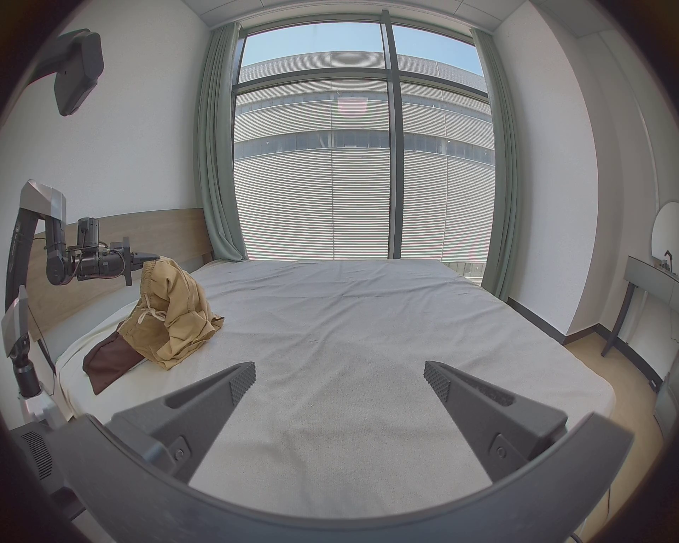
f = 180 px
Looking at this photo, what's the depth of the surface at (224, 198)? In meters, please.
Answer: 1.27
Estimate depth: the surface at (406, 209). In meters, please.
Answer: 1.38
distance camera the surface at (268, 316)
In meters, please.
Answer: 0.65
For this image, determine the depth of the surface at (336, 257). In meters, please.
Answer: 1.59
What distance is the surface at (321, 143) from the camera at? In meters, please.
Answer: 1.32
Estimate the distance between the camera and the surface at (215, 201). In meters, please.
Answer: 1.25
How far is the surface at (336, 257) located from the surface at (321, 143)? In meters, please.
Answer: 0.98
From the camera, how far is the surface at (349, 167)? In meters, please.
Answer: 1.38
